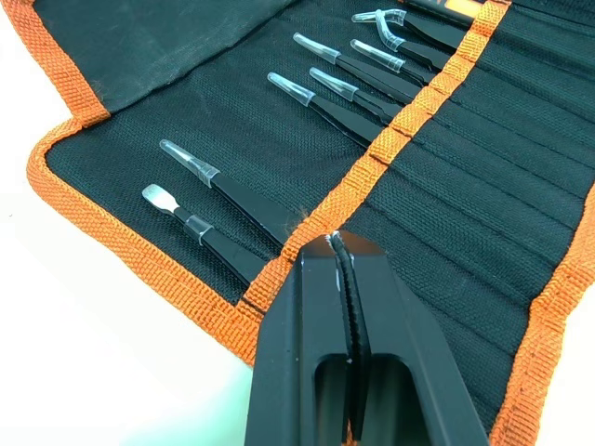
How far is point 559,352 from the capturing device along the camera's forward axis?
0.091 meters

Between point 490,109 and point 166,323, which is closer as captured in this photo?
point 166,323

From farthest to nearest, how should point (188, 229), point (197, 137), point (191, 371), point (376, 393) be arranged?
point (197, 137) > point (188, 229) > point (191, 371) > point (376, 393)

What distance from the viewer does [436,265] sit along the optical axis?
108mm

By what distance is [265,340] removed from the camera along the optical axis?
0.205ft

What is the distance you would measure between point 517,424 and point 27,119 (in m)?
0.175

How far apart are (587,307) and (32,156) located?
174mm

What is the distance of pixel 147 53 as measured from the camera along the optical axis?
15.0cm

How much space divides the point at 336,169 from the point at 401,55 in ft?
0.191

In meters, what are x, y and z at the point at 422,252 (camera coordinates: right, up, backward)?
(0.038, -0.009, -0.110)

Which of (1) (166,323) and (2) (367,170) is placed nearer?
(1) (166,323)

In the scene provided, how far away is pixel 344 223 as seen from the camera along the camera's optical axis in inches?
4.48

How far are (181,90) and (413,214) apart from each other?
0.334ft

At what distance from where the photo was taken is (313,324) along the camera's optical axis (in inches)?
2.41

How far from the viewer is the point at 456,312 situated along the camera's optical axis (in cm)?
10.0

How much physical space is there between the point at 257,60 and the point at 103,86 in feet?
0.204

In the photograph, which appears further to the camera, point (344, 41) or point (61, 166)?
point (344, 41)

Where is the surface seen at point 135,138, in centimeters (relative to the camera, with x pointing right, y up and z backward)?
(-5.9, 3.0, -13.2)

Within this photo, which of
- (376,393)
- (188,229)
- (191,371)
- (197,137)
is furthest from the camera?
(197,137)

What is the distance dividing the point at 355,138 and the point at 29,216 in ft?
0.357

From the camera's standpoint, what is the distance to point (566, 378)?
8.9 cm

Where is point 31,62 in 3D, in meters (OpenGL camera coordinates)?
(-0.105, 0.062, -0.142)

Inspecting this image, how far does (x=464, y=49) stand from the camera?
0.471 ft
